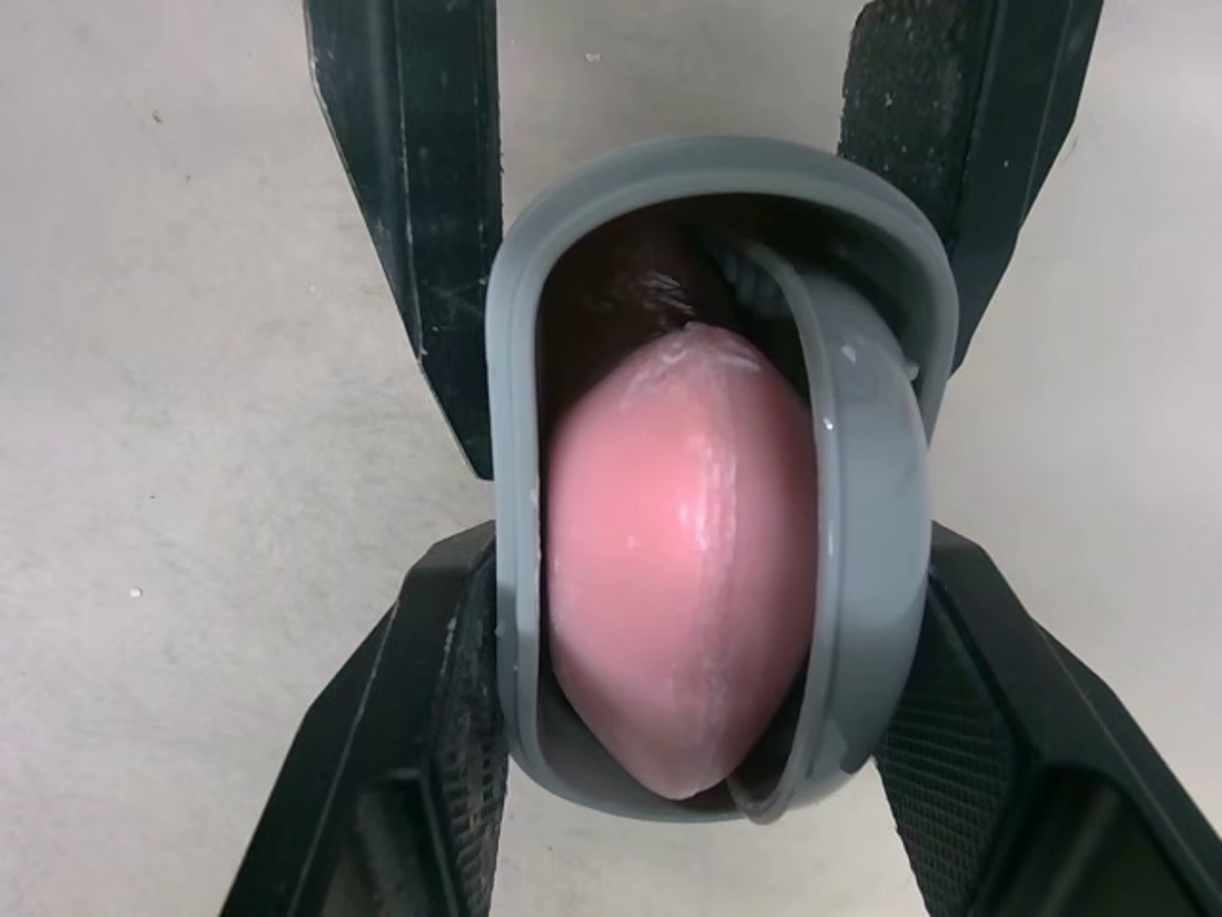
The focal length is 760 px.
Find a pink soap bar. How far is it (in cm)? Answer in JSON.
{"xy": [680, 469], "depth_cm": 6.0}
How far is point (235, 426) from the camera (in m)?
0.142
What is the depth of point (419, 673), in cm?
6.2
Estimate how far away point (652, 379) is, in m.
0.065
